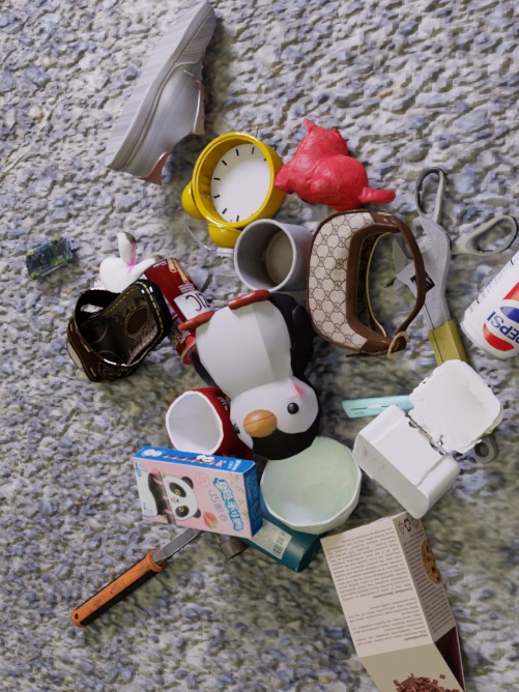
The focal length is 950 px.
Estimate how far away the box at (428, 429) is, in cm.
101.3
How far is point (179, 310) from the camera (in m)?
1.156
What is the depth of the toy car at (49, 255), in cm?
133.1
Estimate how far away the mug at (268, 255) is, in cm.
111.9
